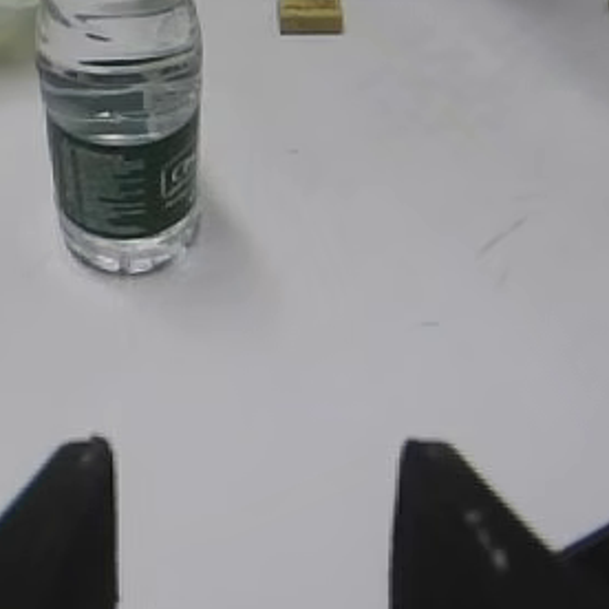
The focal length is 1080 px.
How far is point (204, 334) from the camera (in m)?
0.425
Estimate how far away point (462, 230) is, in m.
0.464
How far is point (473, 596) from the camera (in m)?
0.087
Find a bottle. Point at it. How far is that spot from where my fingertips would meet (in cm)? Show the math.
Where the fingertips would meet: at (252, 547), depth ≈ 12.0 cm
Bottle: at (118, 89), depth ≈ 36.7 cm
Forward = object depth − fingertip depth = 36.7 − 12.0 = 24.7 cm
Right of the fingertips ≈ -4.0 cm
Down from the fingertips ≈ -8.2 cm
Straight-line distance = √(forward² + right² + down²) = √(24.7² + (-4.0)² + (-8.2)²) = 26.3 cm
